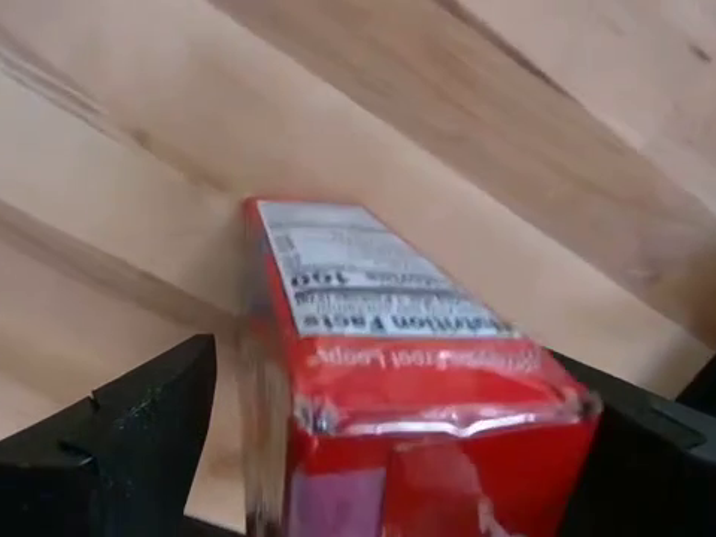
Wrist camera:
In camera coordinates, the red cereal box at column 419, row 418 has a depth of 5.8 centimetres.
